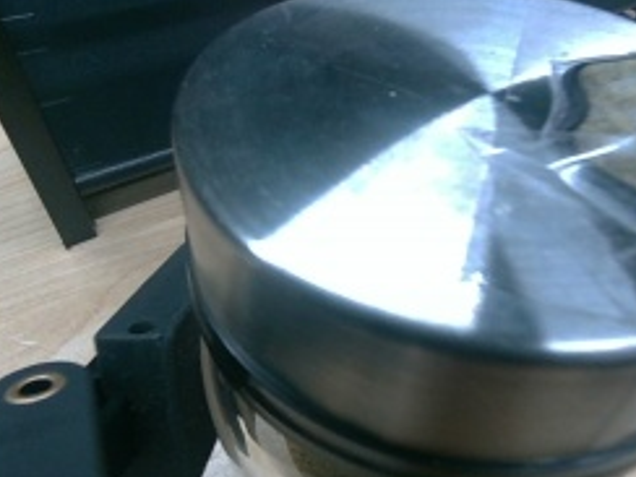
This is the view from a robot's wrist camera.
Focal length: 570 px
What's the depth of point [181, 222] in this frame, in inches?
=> 4.8 in
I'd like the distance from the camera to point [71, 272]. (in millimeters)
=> 114 mm
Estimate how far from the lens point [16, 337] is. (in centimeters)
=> 10.5 cm
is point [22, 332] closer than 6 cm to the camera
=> no
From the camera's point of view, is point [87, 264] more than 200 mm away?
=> no
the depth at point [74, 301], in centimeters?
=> 11.0 cm
